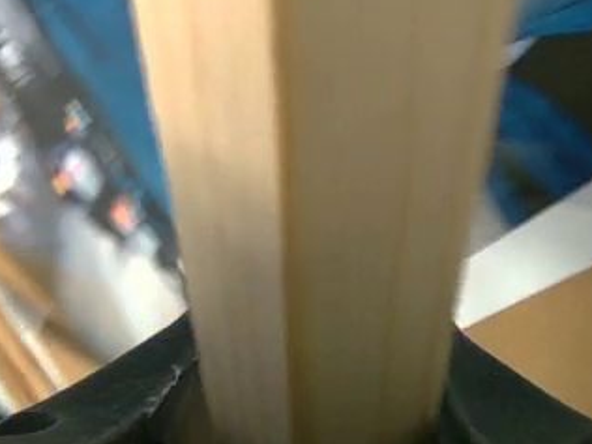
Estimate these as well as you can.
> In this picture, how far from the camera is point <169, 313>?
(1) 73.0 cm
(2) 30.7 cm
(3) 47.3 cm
2
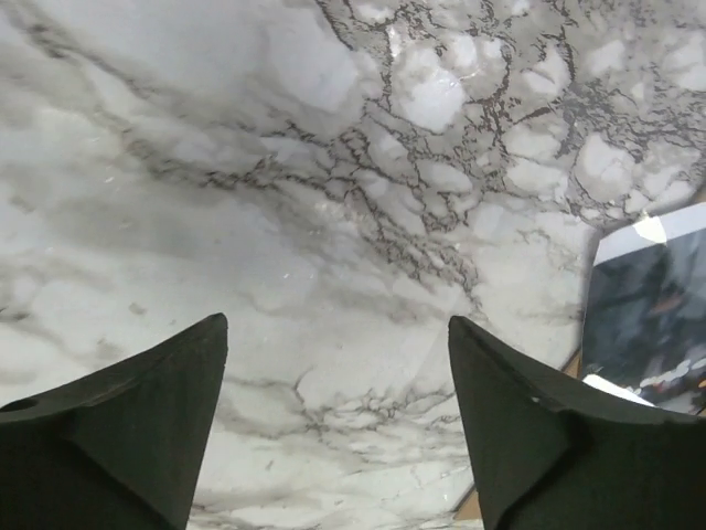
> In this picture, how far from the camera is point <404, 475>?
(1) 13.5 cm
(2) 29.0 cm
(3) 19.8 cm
2
